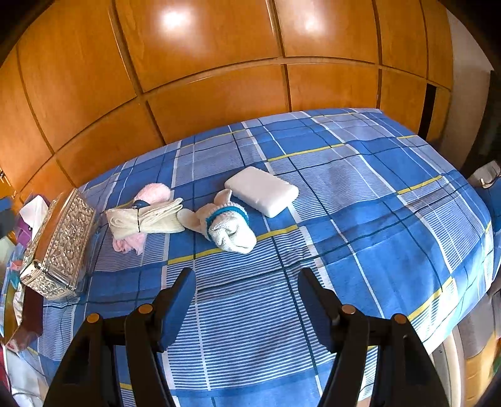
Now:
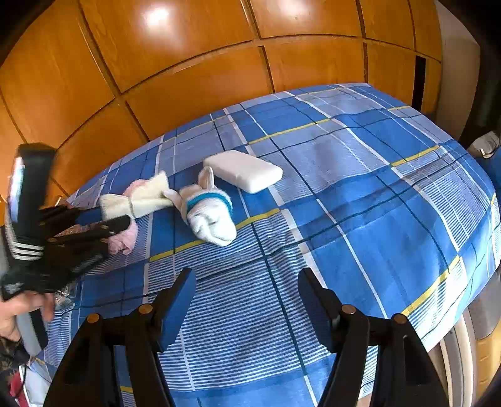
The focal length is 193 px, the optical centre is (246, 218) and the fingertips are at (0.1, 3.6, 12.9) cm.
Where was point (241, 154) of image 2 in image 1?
[260, 172]
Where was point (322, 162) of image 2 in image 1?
[336, 185]
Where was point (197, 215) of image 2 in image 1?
[217, 229]
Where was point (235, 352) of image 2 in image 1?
[253, 354]
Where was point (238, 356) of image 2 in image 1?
[257, 357]
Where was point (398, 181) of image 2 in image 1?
[402, 208]
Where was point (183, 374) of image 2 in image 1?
[200, 374]
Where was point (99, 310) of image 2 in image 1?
[106, 308]
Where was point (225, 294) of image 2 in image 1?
[246, 300]
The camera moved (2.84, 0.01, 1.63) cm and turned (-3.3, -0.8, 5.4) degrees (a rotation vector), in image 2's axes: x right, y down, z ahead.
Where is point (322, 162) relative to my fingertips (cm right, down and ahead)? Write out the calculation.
Match in image 1: (336, 185)
Lens distortion: too large to triangulate
Estimated depth ≈ 24.0 cm
Right of the camera ≈ 10.5 cm
Down from the camera ≈ -7.7 cm
Offset = (right, down, depth) - fingertips = (10.5, -7.7, 24.0) - (0.1, 3.6, 12.9) = (10.4, -11.3, 11.1) cm
Between the fingers? no
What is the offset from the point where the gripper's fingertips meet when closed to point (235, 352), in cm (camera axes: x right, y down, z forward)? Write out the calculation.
Match in image 1: (253, 354)
Lens distortion: too large to triangulate
Estimated depth ≈ 13.0 cm
Right of the camera ≈ -0.9 cm
Down from the camera ≈ 11.0 cm
Offset = (right, down, depth) - fingertips = (-0.9, 11.0, 13.0) - (0.1, 3.6, 12.9) = (-1.0, 7.4, 0.1) cm
Between the fingers? no
